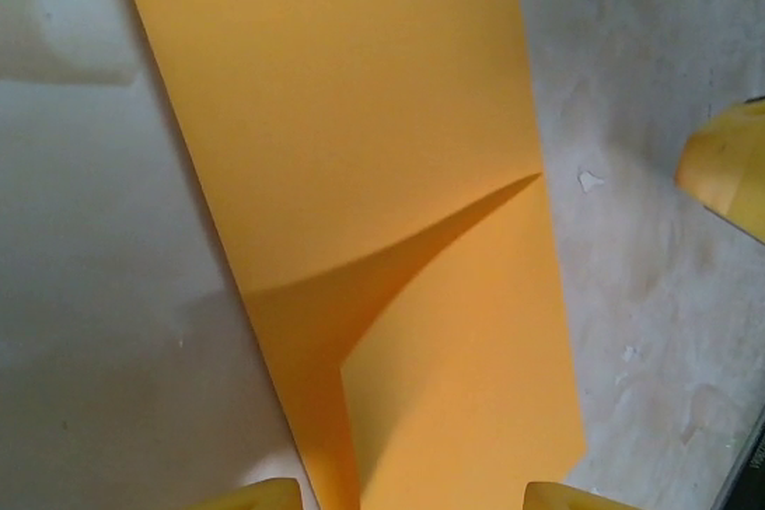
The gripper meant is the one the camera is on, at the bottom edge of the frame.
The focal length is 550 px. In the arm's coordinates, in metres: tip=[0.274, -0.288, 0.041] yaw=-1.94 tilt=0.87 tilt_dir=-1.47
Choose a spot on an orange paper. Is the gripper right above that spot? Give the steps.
Orange paper: at (353, 102)
Going straight down, the gripper lands at: (322, 468)
Offset right in the picture: about 0.006 m
Offset up in the picture: about 0.072 m
Picture right, in the arm's axes = (cos(yaw), sin(yaw)) = (cos(-1.94), sin(-1.94)) = (-0.361, -0.933)
Picture up, in the arm's axes = (-sin(yaw), cos(yaw)) = (0.933, -0.361)
Move = offset right * picture right + offset up * picture up = 0.006 * (-0.361, -0.933) + 0.072 * (0.933, -0.361) = (0.065, -0.032) m
Target = tip + move = (0.274, -0.288) + (0.065, -0.032) = (0.339, -0.320) m
Length of the move = sqrt(0.065^2 + (-0.032)^2) = 0.072 m
Lined up (within 0.02 m)? 0.072 >= 0.02, so no
